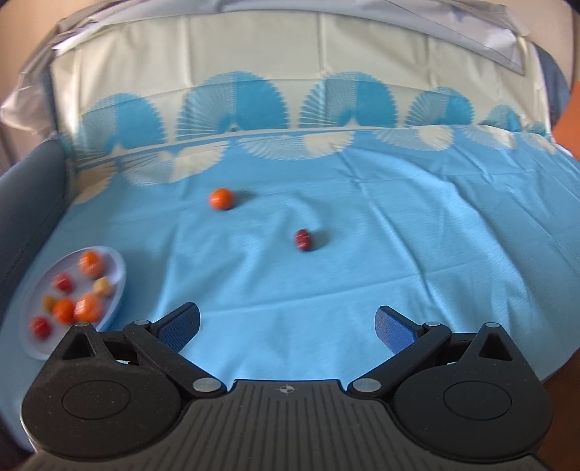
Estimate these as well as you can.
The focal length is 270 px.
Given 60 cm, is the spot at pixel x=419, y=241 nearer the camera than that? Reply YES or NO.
YES.
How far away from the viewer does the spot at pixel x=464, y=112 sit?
Approximately 63.5 cm.
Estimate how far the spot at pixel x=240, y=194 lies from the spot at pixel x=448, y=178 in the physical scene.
Approximately 39.5 cm.
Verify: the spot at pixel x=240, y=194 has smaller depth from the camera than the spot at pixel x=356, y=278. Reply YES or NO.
NO.
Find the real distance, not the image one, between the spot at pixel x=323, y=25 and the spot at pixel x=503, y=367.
Approximately 71.7 cm.
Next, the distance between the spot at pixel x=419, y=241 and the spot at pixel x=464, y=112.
Approximately 61.5 cm.
